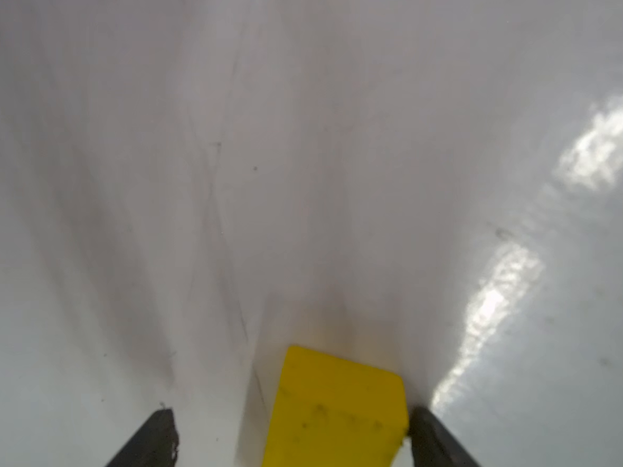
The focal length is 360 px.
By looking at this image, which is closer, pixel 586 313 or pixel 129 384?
pixel 586 313

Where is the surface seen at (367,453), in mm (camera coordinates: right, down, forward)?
(12, 47, 82)

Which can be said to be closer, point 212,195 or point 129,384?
point 212,195

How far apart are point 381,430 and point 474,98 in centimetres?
6.5

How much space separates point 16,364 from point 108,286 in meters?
0.055

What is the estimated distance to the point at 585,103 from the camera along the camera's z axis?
2.51 inches

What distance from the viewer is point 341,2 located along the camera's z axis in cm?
6.2

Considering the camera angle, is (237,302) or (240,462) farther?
(240,462)

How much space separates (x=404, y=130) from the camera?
6.9 cm

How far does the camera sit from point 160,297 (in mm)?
94

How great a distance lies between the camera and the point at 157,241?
0.284 feet

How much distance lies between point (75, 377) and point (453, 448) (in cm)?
11.3

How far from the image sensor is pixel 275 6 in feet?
0.207

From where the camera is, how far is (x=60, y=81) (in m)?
0.074

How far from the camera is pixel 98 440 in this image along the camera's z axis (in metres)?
0.123

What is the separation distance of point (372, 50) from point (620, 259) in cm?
6.2

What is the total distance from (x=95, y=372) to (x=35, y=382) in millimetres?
27

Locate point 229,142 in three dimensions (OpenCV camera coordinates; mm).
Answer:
(-18, -18, 74)

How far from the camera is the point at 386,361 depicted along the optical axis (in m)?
0.091

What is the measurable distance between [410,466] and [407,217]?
0.239ft

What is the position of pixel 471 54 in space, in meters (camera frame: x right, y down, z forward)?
(0.027, -0.029, 0.063)
